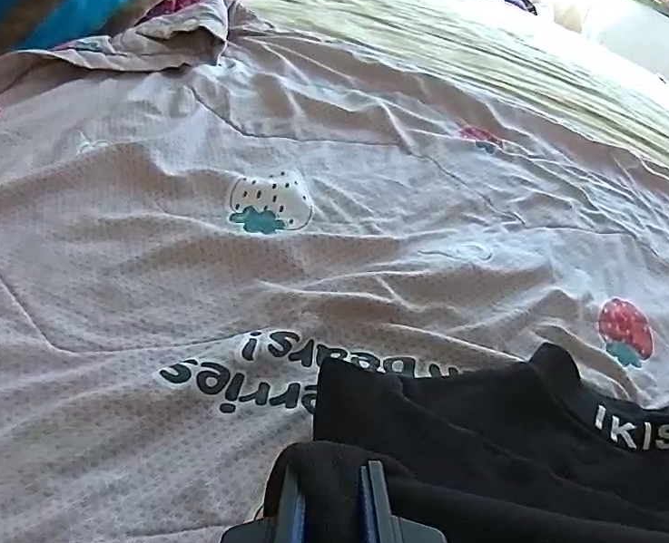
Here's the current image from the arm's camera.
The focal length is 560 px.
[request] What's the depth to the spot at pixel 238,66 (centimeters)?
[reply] 55.5 cm
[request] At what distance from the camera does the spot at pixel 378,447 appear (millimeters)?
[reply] 237 mm
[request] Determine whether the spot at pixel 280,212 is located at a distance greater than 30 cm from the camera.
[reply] yes
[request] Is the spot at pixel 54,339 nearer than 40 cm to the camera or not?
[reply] yes
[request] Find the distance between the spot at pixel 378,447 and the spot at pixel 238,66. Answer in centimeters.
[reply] 44.9 cm
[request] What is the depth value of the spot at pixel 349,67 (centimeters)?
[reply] 59.9 cm
